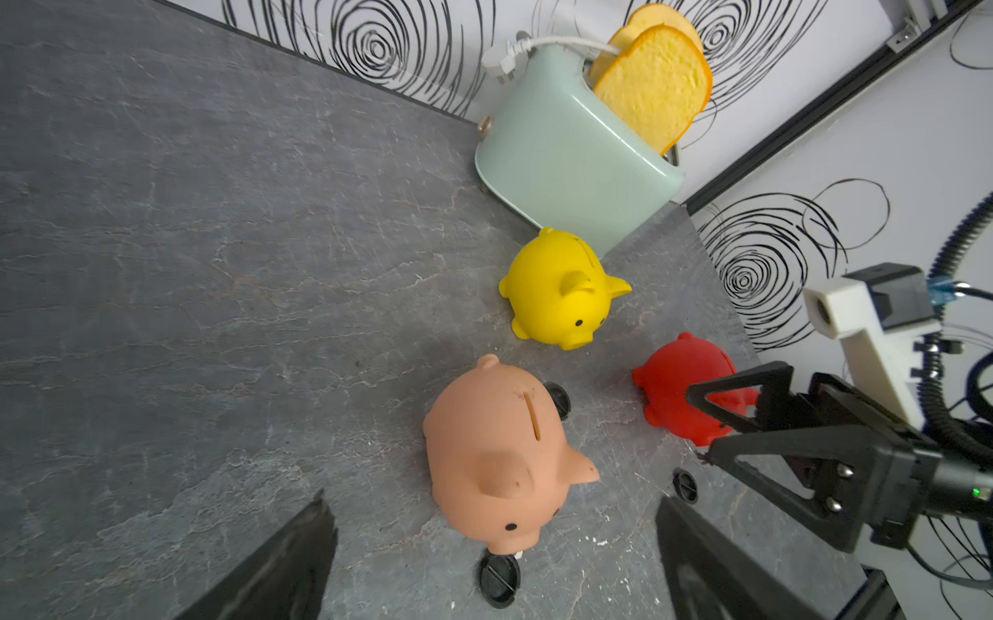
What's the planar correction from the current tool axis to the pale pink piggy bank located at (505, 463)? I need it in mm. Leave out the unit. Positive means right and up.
[7, -82]

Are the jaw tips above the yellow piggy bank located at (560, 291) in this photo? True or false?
False.

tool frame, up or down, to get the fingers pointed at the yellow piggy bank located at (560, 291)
down

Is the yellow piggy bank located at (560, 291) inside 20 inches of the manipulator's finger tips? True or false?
True.

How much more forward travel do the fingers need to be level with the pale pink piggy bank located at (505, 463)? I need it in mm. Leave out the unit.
86

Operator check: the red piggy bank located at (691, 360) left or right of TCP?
right

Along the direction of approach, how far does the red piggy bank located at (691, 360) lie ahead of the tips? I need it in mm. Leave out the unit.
275

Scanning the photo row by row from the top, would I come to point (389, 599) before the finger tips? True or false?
False.

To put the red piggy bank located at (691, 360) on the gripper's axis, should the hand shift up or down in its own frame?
down

